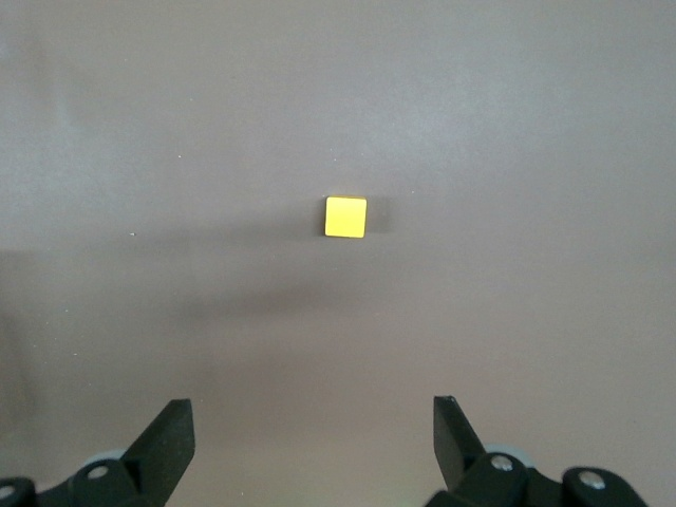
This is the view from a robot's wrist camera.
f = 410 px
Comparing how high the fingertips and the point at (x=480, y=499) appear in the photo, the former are higher.
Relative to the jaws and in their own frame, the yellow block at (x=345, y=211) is 2.1 cm right, 7.3 cm up and 37.3 cm forward.
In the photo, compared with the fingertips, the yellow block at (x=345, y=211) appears higher.
